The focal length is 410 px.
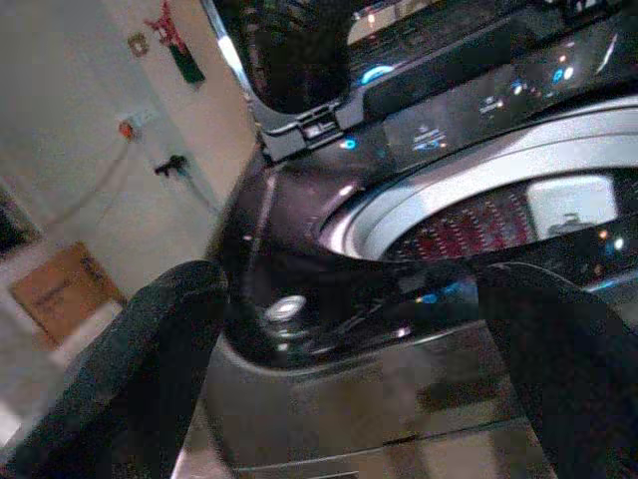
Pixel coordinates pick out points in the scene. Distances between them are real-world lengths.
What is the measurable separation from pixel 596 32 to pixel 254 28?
0.351 meters

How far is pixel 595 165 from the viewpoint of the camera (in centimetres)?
51.1

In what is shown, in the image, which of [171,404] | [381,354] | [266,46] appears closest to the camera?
[171,404]

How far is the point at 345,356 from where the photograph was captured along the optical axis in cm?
17.9

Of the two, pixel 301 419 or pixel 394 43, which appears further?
pixel 394 43

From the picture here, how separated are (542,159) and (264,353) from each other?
1.591ft

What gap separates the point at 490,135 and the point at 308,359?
1.328 ft

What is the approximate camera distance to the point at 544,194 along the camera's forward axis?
0.563m

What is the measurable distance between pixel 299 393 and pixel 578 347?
0.140 meters

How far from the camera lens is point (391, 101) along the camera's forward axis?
1.497ft

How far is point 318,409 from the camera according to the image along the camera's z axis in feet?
0.612

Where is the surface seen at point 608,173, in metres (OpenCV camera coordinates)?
(0.368, -0.086, 0.520)

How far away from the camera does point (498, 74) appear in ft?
1.474

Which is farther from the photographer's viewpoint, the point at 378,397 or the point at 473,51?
the point at 473,51

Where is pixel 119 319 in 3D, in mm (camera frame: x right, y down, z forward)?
(-35, 14, 71)

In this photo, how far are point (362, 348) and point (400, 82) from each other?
35.5 centimetres

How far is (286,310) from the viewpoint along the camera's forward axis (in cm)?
21.6

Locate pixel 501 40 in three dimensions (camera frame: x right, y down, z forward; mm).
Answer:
(191, -212, 432)

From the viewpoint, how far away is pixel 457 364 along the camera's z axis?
16.9 centimetres

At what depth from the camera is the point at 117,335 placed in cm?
6.6

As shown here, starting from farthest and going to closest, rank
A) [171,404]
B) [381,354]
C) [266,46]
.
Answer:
[266,46]
[381,354]
[171,404]

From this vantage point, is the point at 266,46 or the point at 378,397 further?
the point at 266,46

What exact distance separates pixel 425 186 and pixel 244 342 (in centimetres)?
39.5
